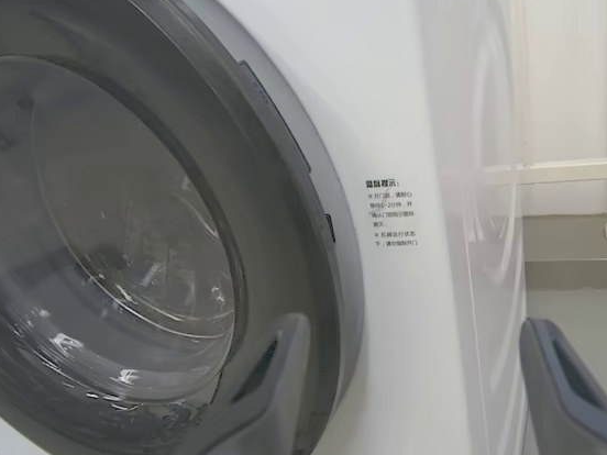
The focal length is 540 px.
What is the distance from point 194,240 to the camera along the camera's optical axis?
45.9 cm

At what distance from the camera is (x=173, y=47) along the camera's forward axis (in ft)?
0.98

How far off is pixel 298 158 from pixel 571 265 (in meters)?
0.88

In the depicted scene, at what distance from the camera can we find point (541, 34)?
3.227 ft

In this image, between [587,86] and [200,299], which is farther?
[587,86]

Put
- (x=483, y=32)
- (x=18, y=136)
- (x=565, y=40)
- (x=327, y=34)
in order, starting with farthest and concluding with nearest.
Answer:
(x=565, y=40) → (x=18, y=136) → (x=483, y=32) → (x=327, y=34)

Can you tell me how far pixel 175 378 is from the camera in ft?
1.69

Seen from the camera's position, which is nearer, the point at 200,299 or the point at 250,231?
the point at 250,231

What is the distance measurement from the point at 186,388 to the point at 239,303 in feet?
0.52

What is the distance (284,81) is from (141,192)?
0.19m

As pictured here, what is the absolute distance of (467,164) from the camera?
36.6 centimetres

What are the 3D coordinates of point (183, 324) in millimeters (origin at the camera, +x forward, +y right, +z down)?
(511, -107, 89)

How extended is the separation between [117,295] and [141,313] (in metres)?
0.03

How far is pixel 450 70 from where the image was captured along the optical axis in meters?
0.32

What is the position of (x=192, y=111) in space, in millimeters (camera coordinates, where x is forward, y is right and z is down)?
(313, -59, -63)

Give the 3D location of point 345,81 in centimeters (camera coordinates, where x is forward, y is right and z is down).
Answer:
(31.0, 2.4, -8.2)

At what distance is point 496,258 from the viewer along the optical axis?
1.545ft

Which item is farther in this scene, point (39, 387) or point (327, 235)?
point (39, 387)

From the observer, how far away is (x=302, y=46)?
0.31 meters

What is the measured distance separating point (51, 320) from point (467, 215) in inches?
16.00

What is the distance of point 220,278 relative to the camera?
0.46 m

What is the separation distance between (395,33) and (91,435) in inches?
17.88

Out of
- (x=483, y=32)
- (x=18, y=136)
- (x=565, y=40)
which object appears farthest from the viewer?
(x=565, y=40)
